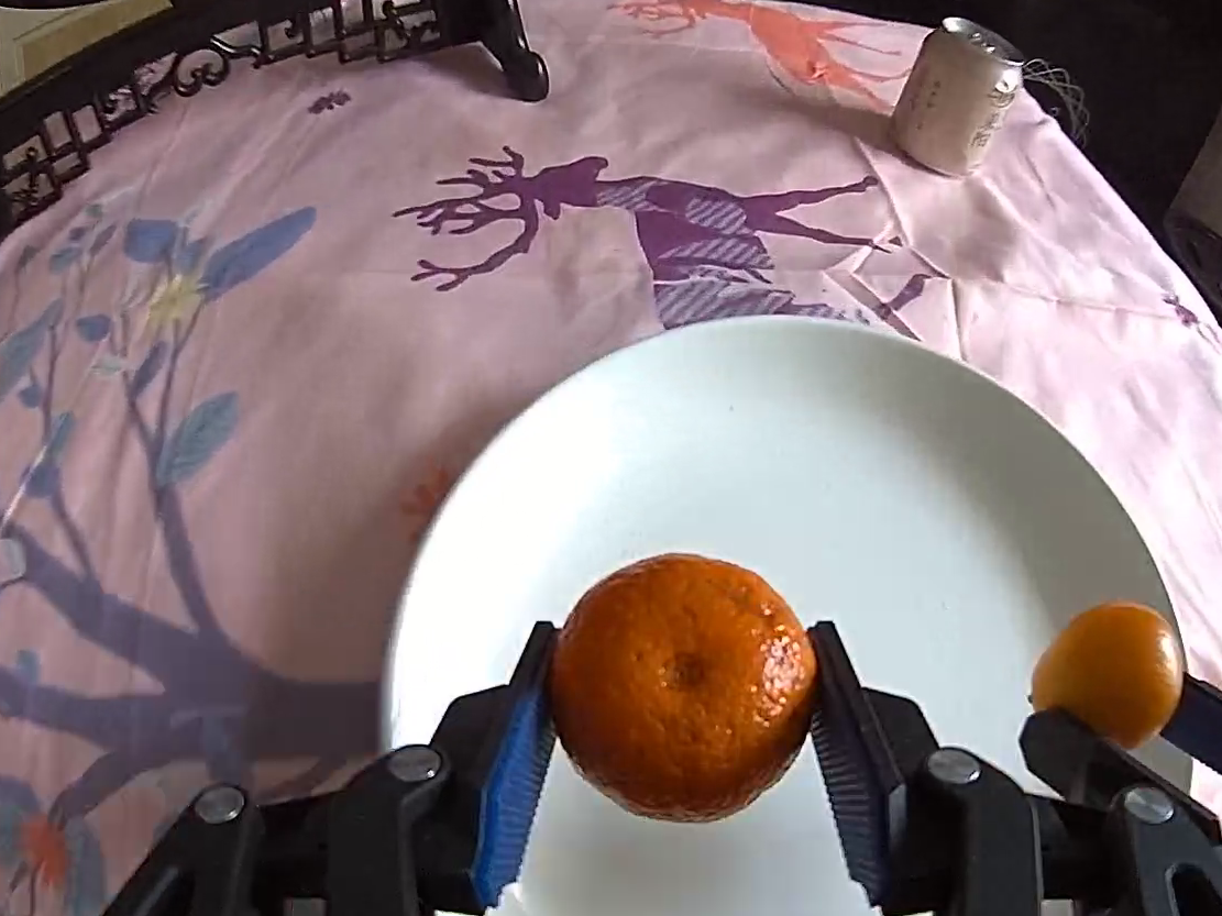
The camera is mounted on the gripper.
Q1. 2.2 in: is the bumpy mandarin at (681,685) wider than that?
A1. no

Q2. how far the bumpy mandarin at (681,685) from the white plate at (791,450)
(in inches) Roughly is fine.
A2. 6

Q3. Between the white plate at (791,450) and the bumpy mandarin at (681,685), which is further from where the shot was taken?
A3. white plate

